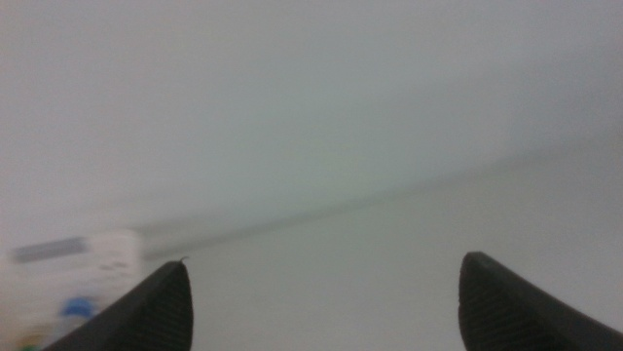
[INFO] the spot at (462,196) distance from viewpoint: 0.713 m
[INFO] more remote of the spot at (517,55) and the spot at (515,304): the spot at (517,55)
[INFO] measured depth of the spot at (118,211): 0.596 m
